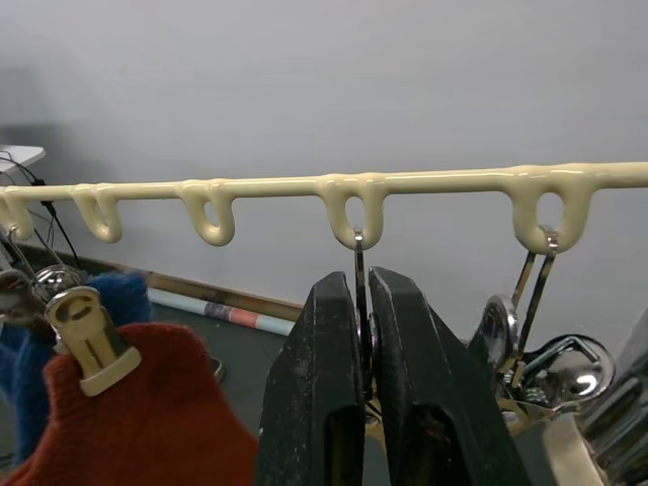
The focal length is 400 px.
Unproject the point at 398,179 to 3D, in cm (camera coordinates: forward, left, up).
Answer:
(10.6, -2.0, 1.6)

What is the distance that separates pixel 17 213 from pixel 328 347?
0.440ft

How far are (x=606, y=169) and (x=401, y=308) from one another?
6.6 cm

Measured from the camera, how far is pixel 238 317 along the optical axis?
3.766 feet

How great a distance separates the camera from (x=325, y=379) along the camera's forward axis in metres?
0.063

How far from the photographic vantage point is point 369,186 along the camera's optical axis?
10.7cm

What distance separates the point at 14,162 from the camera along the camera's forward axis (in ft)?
2.837

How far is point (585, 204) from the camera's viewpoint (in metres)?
0.098

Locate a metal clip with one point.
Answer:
[358, 259]

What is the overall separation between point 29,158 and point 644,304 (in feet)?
4.435

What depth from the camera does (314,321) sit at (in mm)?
76

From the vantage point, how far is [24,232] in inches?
5.43

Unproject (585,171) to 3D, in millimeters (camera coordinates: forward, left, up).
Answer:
(96, -65, 17)

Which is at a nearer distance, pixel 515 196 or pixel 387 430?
pixel 387 430

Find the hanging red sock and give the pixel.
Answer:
[143, 415]

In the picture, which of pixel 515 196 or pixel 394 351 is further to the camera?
pixel 515 196

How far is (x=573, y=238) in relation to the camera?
0.352 ft

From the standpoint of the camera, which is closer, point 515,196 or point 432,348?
point 432,348
